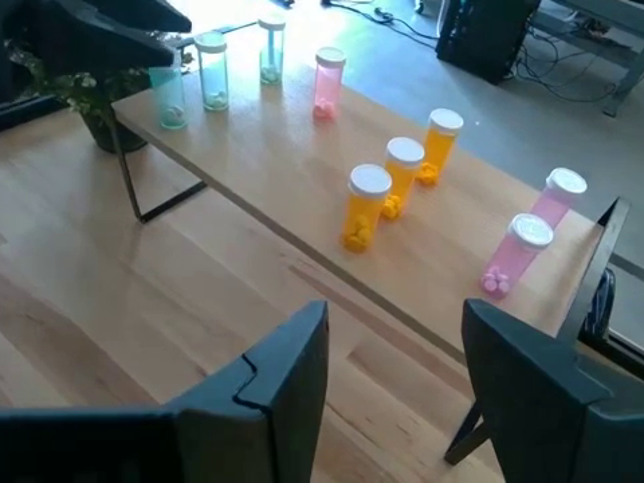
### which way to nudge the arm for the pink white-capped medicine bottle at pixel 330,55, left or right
Left

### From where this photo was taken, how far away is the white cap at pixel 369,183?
27.1 centimetres

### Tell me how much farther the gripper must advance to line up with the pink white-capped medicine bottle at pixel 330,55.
30.8 centimetres

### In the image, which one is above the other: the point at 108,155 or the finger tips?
The point at 108,155

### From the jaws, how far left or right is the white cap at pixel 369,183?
Left: 0.6 centimetres

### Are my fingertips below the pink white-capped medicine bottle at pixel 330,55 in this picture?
Yes

